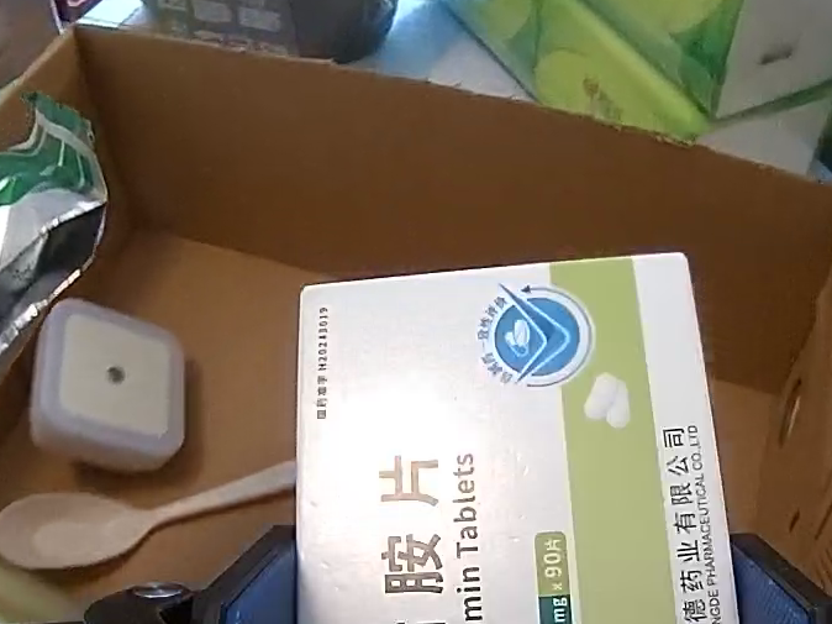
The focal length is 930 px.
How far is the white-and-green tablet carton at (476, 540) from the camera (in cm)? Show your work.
True size ≈ 6.3 cm
Endpoints: (298, 545), (727, 534)
Apparent size = sqrt((727 - 298)^2 + (545 - 534)^2) = 429 px
Distance from the camera = focal length * true size / apparent size = 930 * 6.3 / 429 = 13.7 cm
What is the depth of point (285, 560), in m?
0.127
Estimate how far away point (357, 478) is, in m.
0.135
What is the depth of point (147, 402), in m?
0.358
